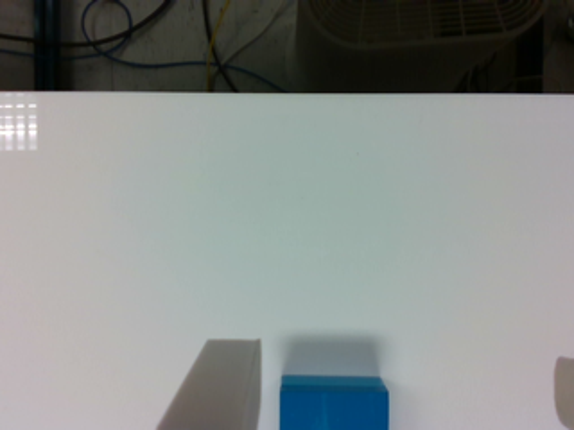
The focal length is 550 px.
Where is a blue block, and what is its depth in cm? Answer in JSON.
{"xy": [316, 402], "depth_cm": 34.5}
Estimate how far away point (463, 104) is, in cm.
36.6
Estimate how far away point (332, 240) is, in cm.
37.0
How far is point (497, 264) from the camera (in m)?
0.370
